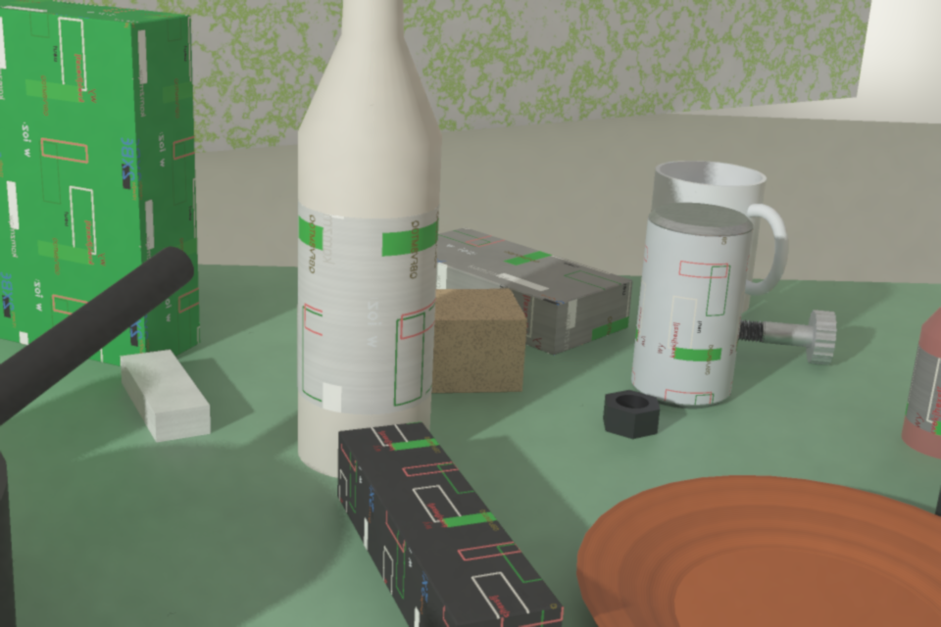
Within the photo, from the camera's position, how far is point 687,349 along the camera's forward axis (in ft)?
2.507

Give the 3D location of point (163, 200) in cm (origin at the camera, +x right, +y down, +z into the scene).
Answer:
(-19.7, -7.3, 77.6)

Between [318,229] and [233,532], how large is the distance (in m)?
0.160

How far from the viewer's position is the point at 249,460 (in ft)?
2.246

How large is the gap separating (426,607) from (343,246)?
20.0 centimetres

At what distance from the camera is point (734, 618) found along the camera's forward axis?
0.554 metres

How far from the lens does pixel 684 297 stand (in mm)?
754

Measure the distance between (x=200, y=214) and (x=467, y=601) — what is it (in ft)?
9.718

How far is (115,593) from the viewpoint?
0.556m

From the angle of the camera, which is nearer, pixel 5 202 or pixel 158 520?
pixel 158 520

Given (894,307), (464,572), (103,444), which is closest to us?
(464,572)

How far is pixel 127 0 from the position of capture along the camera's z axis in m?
3.740

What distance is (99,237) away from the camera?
774 millimetres

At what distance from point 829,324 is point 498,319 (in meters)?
0.245

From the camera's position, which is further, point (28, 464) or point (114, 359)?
point (114, 359)

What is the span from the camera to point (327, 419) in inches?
26.04

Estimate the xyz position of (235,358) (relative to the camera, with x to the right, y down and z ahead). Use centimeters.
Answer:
(-16.0, 3.0, 82.5)
